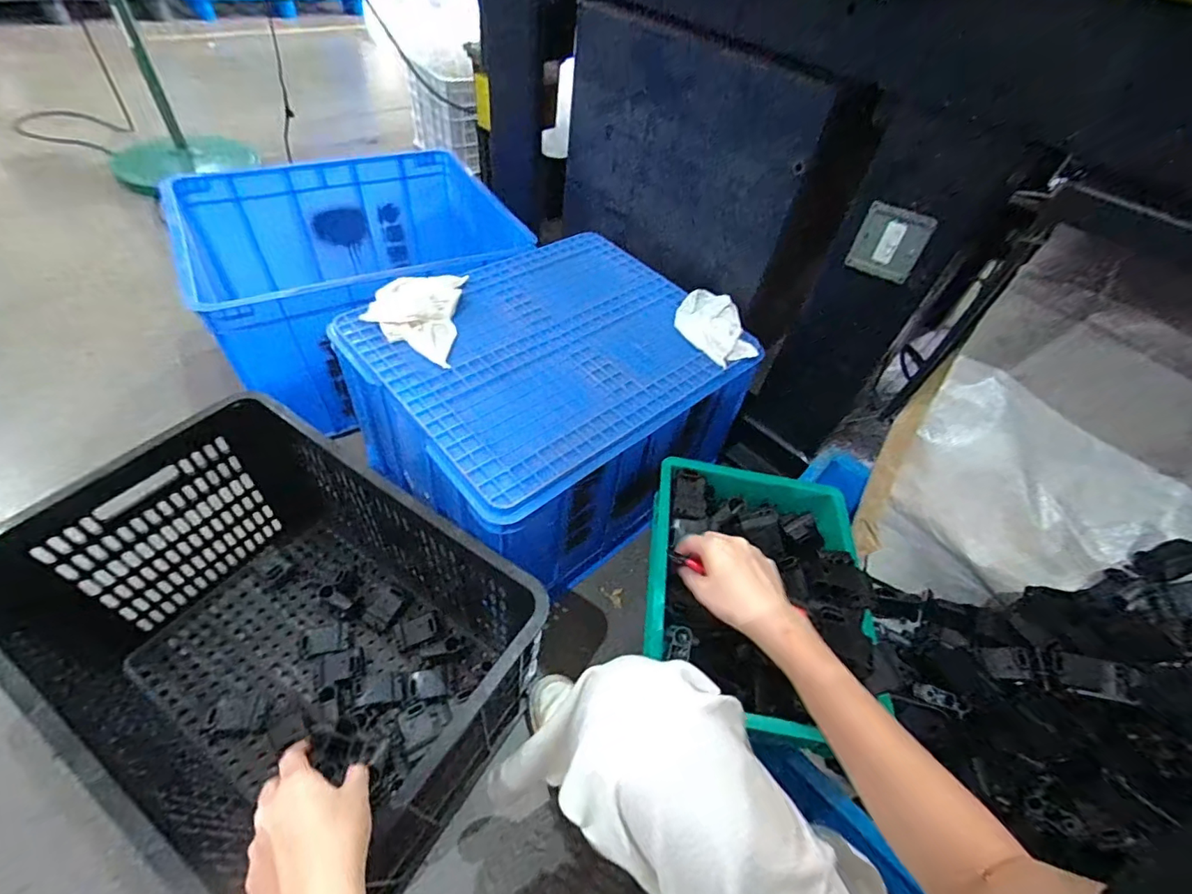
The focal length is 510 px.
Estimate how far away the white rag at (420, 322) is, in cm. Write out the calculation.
Endpoints: (359, 316), (454, 316)
True size: about 15.3 cm
Apparent size = 454 - 359 = 95 px
Depth = focal length * true size / apparent size = 510 * 15.3 / 95 = 82.1 cm
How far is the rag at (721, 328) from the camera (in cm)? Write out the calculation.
Endpoints: (691, 291), (728, 366)
True size: about 14.5 cm
Apparent size = sqrt((728 - 691)^2 + (366 - 291)^2) = 84 px
Depth = focal length * true size / apparent size = 510 * 14.5 / 84 = 88.0 cm
